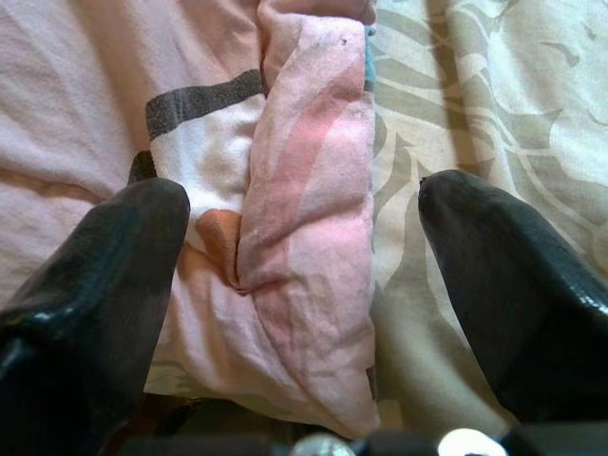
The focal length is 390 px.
What's the camera depth reading for the quilt at <304, 191>?
117 millimetres
Looking at this photo, what's the depth of the spot at pixel <361, 103>?
127 millimetres
What's the range from the camera to the spot at pixel <75, 163>?
113 millimetres
Need the farther of the spot at pixel <486, 95> and the spot at pixel <246, 171> from the camera.
The spot at pixel <486, 95>
closest to cam between the spot at pixel <476, 242> and the spot at pixel <310, 251>?
The spot at pixel <476, 242>
Guess how far the spot at pixel <239, 253> is from the lens.
117 millimetres
Report the point-to-point distance between the quilt at <304, 191> and the spot at pixel <476, 242>.
56 millimetres
